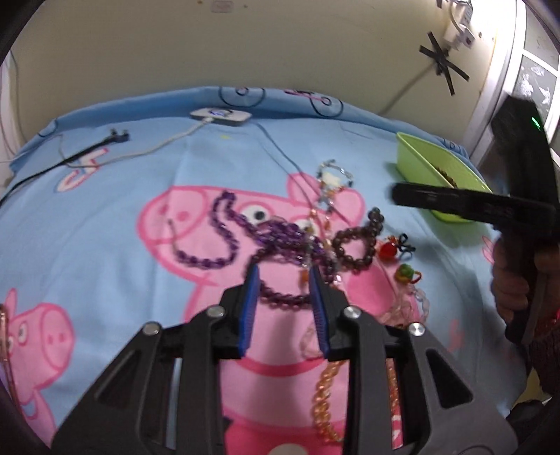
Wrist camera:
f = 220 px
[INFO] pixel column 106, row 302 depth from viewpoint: 10 cm
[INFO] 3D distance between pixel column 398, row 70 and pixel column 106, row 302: 59 cm
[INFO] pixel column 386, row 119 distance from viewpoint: 39 cm
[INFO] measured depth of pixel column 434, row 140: 44 cm
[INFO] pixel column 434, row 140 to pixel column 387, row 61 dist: 25 cm
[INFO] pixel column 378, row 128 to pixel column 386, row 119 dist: 4 cm
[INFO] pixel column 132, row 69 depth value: 24 cm
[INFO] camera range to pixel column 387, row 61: 32 cm
